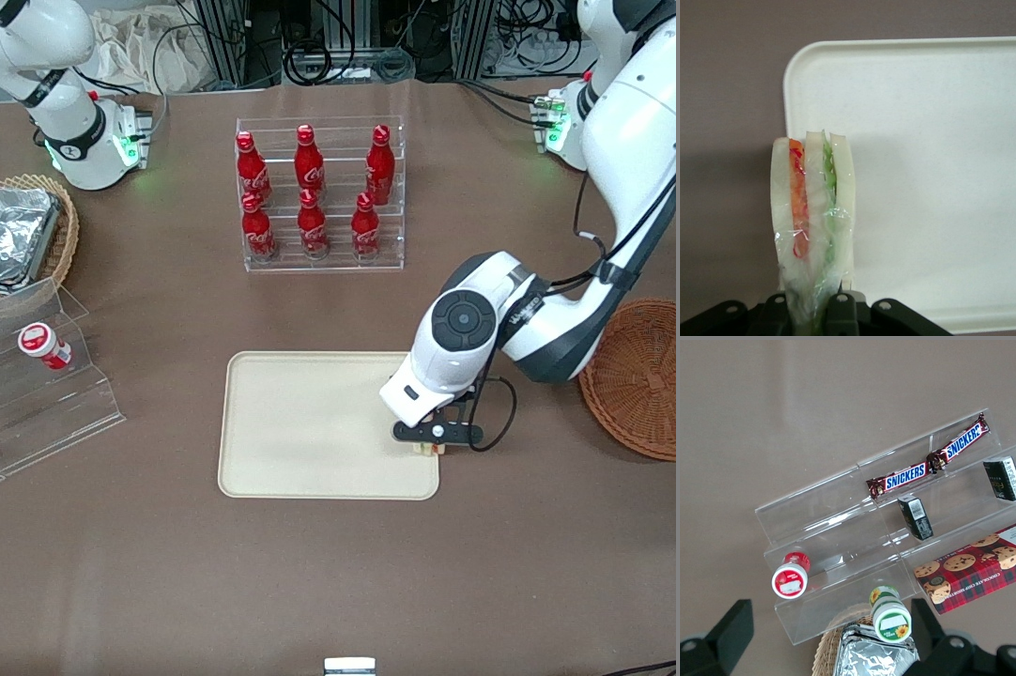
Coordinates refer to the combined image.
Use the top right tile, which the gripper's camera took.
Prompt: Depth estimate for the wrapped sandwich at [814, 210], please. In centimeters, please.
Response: 13.4

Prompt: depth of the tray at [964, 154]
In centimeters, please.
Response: 24.2

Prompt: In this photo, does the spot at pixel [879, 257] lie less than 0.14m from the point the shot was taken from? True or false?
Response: false

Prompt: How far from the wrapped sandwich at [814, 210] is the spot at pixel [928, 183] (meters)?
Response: 0.142

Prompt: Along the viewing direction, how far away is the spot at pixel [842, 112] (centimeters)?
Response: 23.3

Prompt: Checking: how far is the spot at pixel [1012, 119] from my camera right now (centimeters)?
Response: 23.9

